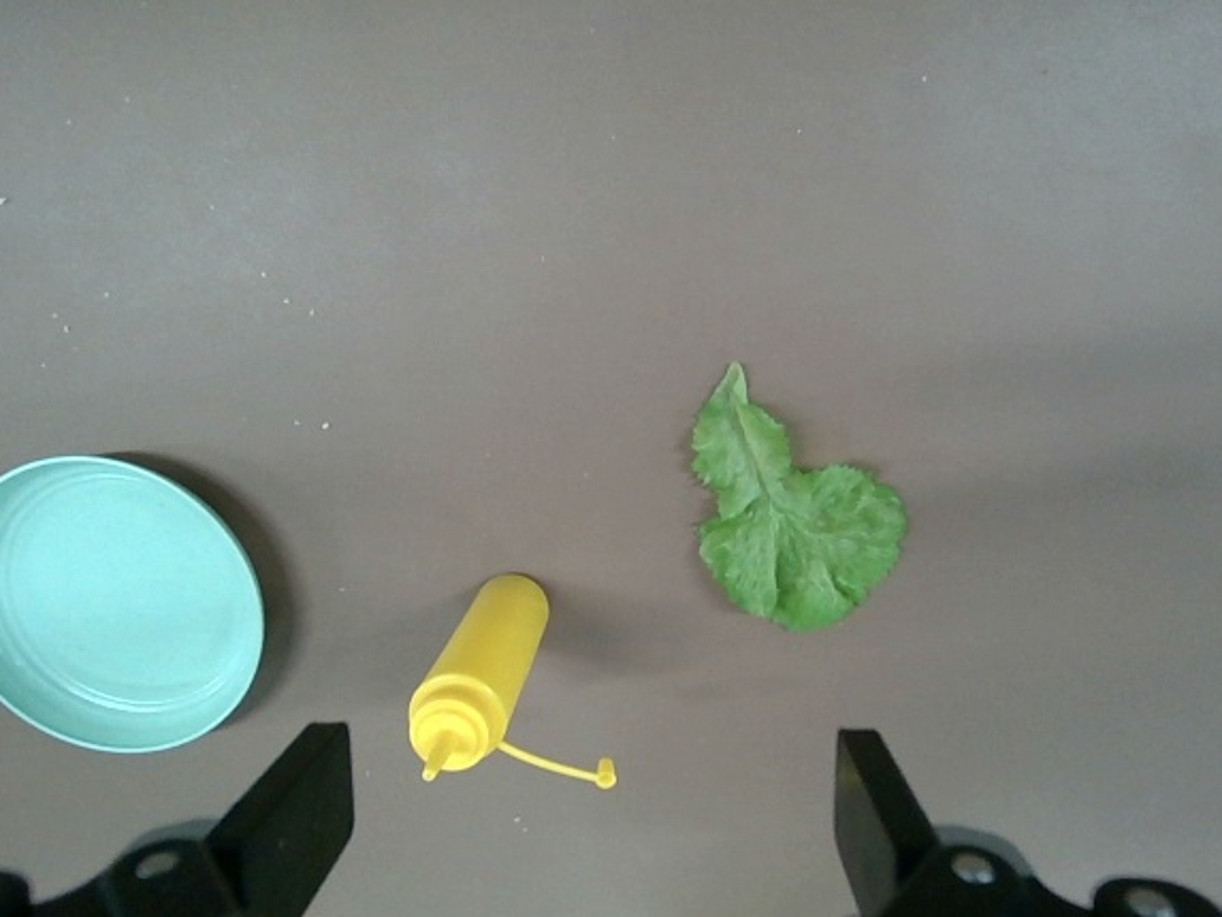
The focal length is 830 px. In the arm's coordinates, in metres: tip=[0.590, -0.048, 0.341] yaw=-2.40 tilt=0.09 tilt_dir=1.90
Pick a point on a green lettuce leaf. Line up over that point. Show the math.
Green lettuce leaf: pixel (800, 544)
Where the gripper would land: (652, 433)
Gap right in the image ≈ 0.089 m
Gap up in the image ≈ -0.068 m
Image right, in the arm's axes = (cos(yaw), sin(yaw)) = (cos(-2.40), sin(-2.40)) = (-0.737, -0.675)
Image up, in the arm's axes = (-sin(yaw), cos(yaw)) = (0.675, -0.737)
Move = gap right * image right + gap up * image up = 0.089 * (-0.737, -0.675) + (-0.068) * (0.675, -0.737) = (-0.111, -0.010) m
Target = tip + move = (0.590, -0.048) + (-0.111, -0.010) = (0.479, -0.058) m
Distance to move = sqrt((-0.111)^2 + (-0.010)^2) = 0.111 m
Lined up to begin with (within 0.02 m)? 0.111 >= 0.02, so no
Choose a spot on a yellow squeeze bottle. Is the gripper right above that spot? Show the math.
Yellow squeeze bottle: pixel (463, 704)
Where the gripper would land: (652, 433)
Gap right in the image ≈ -0.085 m
Gap up in the image ≈ -0.101 m
Image right, in the arm's axes = (cos(yaw), sin(yaw)) = (cos(-2.40), sin(-2.40)) = (-0.737, -0.675)
Image up, in the arm's axes = (-sin(yaw), cos(yaw)) = (0.675, -0.737)
Move = gap right * image right + gap up * image up = -0.085 * (-0.737, -0.675) + (-0.101) * (0.675, -0.737) = (-0.006, 0.132) m
Target = tip + move = (0.590, -0.048) + (-0.006, 0.132) = (0.584, 0.084) m
Distance to move = sqrt((-0.006)^2 + 0.132^2) = 0.132 m
Lined up (within 0.02 m)? 0.132 >= 0.02, so no
